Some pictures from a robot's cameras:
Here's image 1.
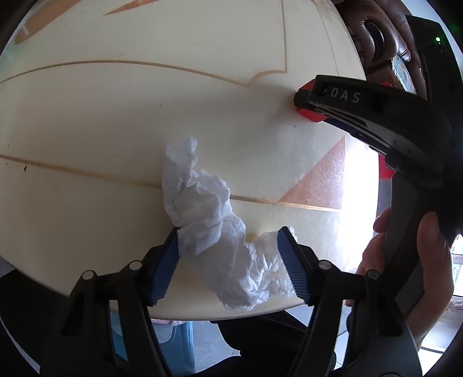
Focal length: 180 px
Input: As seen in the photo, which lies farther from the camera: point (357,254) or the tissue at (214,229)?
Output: Point (357,254).
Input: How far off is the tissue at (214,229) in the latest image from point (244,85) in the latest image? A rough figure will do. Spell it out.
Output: Thirteen centimetres.
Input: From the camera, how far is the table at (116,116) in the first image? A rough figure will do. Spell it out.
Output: Eleven centimetres.
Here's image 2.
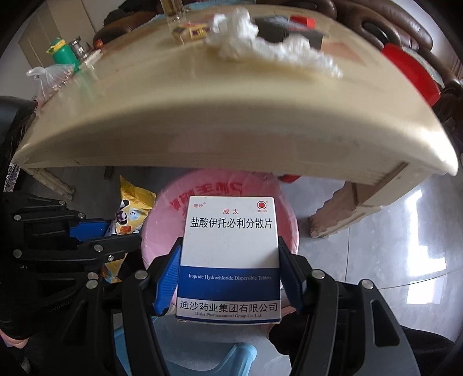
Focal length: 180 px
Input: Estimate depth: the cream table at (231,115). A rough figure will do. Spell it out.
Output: Eleven centimetres.
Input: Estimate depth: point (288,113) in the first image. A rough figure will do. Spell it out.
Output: Sixteen centimetres.
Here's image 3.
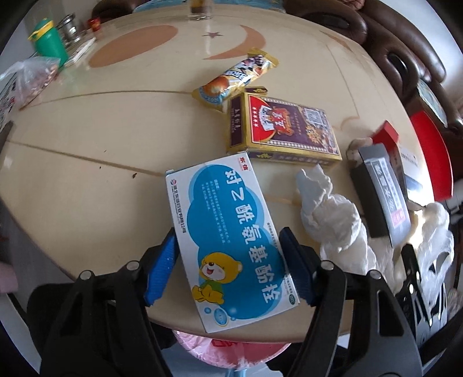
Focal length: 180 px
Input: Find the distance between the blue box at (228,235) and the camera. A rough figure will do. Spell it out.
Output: Ten centimetres.
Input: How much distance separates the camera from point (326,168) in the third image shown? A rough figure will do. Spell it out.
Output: Fifteen centimetres.
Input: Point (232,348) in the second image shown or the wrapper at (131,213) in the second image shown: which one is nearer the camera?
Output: The wrapper at (131,213) in the second image shown.
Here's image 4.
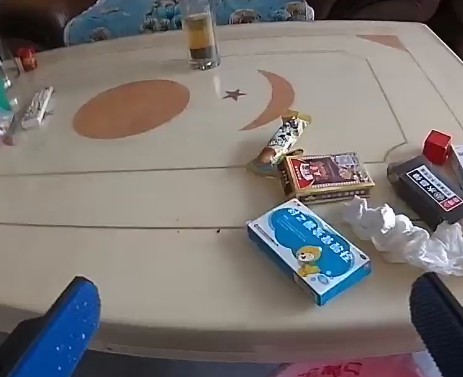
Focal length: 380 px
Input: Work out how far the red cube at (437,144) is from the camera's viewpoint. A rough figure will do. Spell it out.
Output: Forty-one centimetres.
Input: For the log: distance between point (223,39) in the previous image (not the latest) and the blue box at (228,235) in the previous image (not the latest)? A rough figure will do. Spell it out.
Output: Thirty-one centimetres.
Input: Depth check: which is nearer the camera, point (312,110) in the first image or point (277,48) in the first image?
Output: Point (312,110) in the first image.
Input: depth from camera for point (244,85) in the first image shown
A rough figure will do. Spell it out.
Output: Fourteen centimetres.
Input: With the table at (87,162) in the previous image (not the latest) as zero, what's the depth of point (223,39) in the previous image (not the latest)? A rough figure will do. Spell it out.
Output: Nine centimetres.
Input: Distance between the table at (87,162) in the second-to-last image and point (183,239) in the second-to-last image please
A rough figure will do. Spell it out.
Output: Fourteen centimetres.
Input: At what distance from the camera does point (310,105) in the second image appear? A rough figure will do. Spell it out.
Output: Ten centimetres.
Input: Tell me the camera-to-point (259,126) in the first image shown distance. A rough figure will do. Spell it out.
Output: Fifteen centimetres.
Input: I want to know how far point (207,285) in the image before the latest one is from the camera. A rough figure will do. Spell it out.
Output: Nine centimetres.
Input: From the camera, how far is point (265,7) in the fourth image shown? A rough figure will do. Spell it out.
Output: One hundred nineteen centimetres.
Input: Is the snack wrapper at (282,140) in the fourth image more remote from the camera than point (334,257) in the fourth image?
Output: Yes.
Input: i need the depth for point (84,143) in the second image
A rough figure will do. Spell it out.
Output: Fifteen centimetres.
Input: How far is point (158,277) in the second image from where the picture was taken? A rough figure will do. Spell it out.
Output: Seven centimetres.
